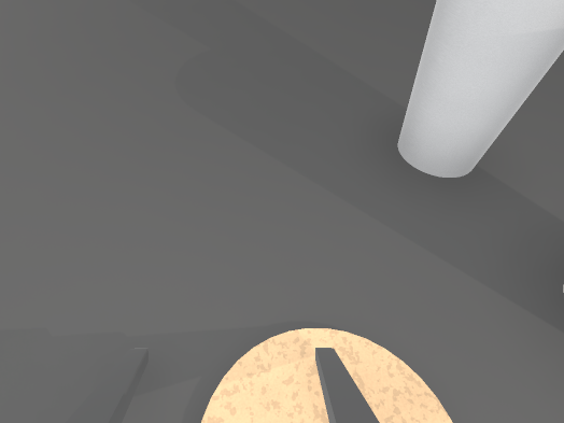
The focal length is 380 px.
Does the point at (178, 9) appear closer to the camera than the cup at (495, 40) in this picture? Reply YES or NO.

NO.

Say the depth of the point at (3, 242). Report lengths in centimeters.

16.7

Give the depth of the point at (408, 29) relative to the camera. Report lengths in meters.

0.370

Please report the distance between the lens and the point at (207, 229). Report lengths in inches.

7.2

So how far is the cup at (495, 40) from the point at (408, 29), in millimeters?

236

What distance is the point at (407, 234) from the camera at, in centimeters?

19.4

